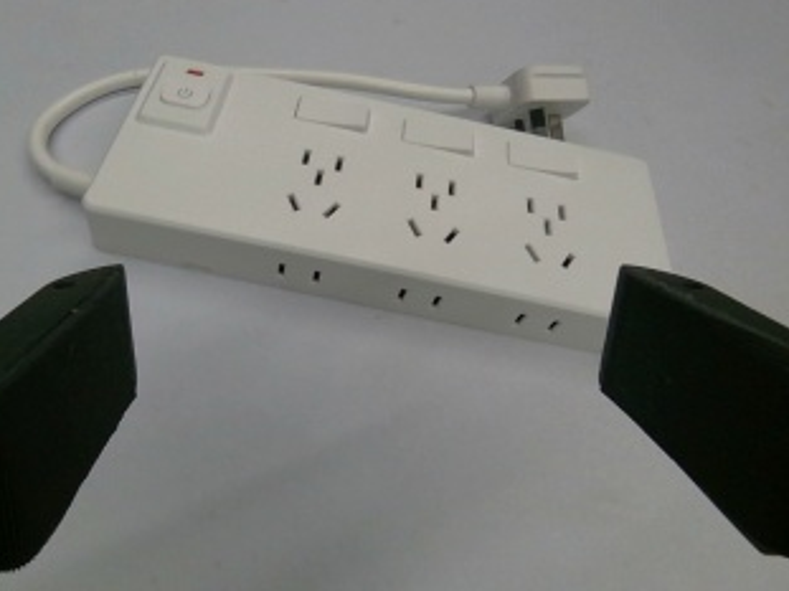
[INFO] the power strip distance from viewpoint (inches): 7.9
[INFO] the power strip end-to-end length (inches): 8.2
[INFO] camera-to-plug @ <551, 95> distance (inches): 9.5
